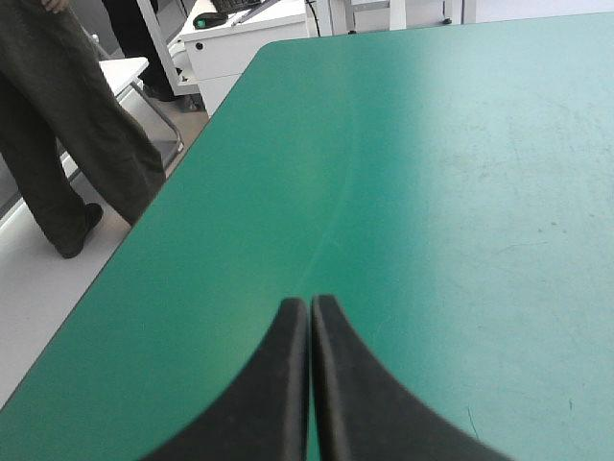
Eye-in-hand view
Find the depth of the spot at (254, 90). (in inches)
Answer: 25.8 inches.
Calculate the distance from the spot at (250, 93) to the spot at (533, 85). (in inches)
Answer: 13.9 inches.
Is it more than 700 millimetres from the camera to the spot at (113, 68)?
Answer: Yes.
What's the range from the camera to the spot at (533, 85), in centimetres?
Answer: 55.4 centimetres.
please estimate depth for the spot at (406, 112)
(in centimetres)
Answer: 55.0 centimetres.
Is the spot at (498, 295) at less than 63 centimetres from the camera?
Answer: Yes.
